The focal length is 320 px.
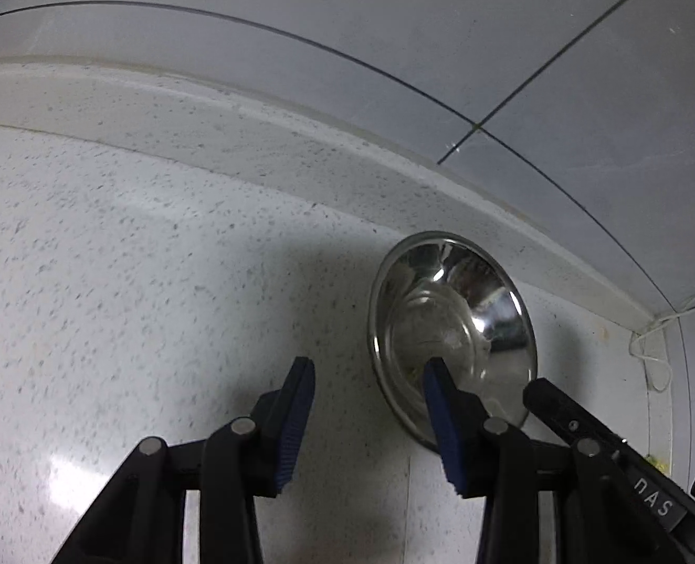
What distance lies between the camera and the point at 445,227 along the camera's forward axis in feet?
0.611

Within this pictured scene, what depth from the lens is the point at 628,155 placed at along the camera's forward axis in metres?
0.112

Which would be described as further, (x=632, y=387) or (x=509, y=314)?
(x=632, y=387)

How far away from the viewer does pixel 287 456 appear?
0.078 meters

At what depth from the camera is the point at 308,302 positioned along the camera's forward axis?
0.545ft

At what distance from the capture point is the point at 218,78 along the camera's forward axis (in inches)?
4.25

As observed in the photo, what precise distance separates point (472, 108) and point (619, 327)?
1.460 feet

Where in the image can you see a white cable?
(690, 305)

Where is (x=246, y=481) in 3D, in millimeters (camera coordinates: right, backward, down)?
(-25, -64, 48)

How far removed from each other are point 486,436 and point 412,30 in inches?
5.18

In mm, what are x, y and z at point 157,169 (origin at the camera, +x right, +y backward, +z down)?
(-108, -150, -62)

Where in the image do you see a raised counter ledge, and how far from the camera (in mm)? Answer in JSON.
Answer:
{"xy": [269, 137], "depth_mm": 138}

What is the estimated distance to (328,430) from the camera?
144mm

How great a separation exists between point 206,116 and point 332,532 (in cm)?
20.6

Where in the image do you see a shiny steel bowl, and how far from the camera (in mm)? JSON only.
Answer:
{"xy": [453, 331], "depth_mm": 188}

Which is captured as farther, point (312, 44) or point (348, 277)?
point (348, 277)

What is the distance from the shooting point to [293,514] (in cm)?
12.0

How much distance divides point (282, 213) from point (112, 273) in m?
0.099

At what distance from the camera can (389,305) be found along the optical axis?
6.62 inches

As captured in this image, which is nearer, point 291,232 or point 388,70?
point 388,70
